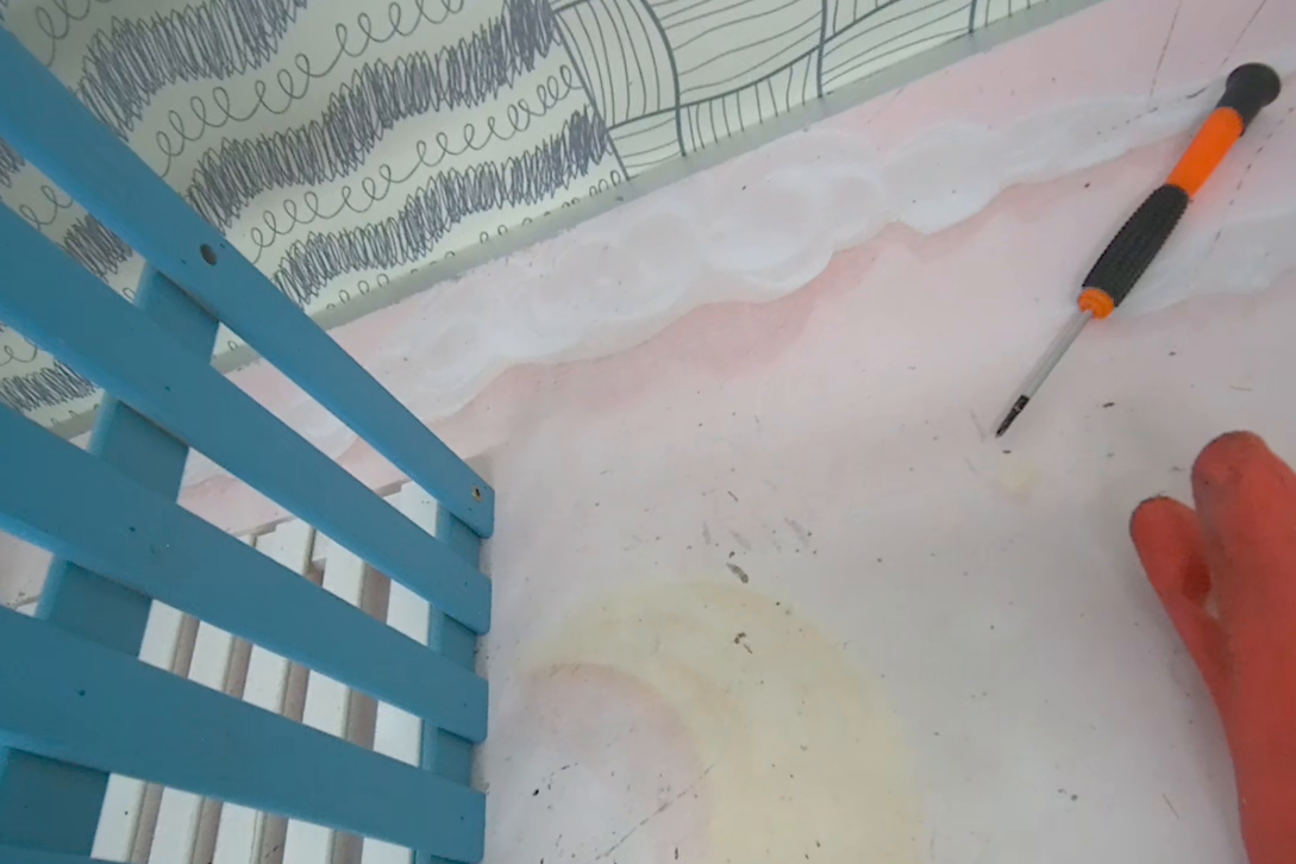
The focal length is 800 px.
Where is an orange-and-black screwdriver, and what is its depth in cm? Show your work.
Position in the image: (1121, 265)
Edges: (995, 429), (1267, 66)
Size in pixels = sqrt((1267 - 995)**2 + (429 - 66)**2) = 454 px
Actual size ~ 14.3 cm
Distance from the camera = focal length * actual size / size in pixels = 800 * 14.3 / 454 = 25.2 cm
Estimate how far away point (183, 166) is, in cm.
37.4
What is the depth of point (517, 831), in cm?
26.1
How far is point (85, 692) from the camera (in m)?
0.154
